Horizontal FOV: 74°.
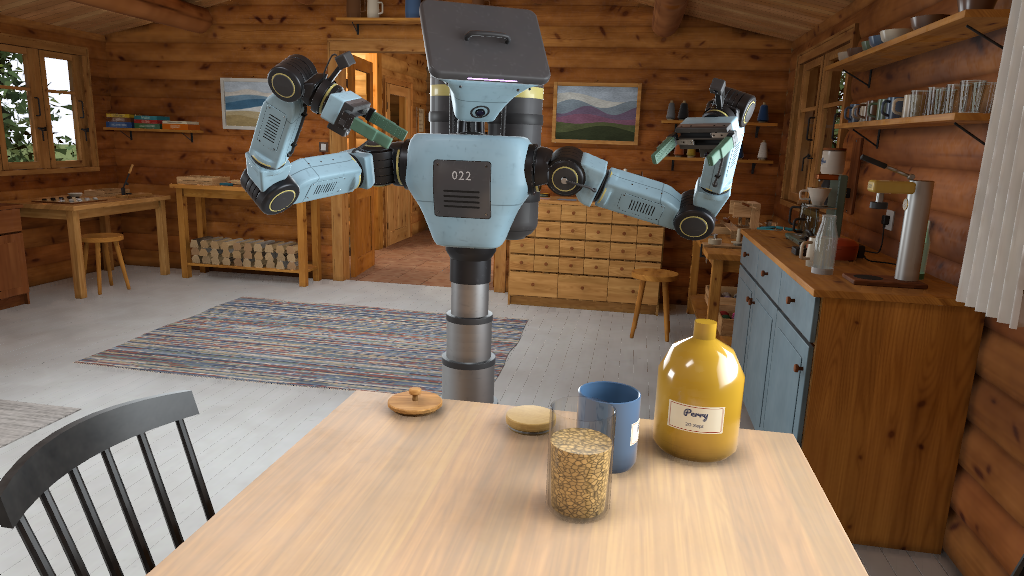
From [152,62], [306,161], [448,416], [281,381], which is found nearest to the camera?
[448,416]

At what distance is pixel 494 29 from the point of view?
1.537m

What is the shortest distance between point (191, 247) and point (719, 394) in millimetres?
6265

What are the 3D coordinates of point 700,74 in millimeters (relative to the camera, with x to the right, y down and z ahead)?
(1474, -1669, 5333)

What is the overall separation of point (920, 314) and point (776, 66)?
363.2cm

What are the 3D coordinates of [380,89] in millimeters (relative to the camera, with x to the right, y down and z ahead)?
(-1474, -2225, 7646)

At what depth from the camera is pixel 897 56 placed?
285.2 cm

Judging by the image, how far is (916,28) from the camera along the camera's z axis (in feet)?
7.929

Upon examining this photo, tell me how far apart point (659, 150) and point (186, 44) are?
19.614 ft

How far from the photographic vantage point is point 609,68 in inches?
214.86

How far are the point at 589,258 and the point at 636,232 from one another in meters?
0.578

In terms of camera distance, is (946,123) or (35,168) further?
(35,168)

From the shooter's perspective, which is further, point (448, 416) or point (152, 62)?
point (152, 62)

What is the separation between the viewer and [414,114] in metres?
8.940

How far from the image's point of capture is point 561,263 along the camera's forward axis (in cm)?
537.4

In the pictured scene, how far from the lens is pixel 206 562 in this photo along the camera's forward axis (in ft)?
2.953

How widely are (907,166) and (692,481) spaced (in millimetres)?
2325

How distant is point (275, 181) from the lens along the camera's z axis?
4.655 ft

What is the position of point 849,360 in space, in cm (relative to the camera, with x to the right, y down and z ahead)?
(109.7, 23.6, 221.7)

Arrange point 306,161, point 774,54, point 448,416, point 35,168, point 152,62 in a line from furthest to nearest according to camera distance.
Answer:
point 152,62 > point 35,168 > point 774,54 > point 306,161 > point 448,416

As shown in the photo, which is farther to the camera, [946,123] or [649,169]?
[649,169]

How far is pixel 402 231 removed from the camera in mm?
8697

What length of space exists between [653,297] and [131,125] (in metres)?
4.811
